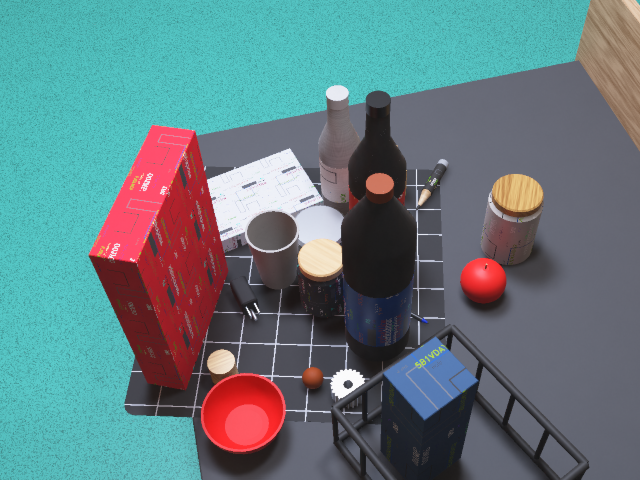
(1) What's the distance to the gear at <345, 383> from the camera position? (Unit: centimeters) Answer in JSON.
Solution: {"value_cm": 104.9}
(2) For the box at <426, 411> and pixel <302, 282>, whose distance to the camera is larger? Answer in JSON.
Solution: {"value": "pixel <302, 282>"}
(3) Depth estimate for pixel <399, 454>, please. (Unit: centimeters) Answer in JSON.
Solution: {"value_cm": 94.6}
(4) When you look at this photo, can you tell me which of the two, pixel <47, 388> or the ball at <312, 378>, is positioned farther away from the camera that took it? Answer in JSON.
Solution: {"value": "pixel <47, 388>"}
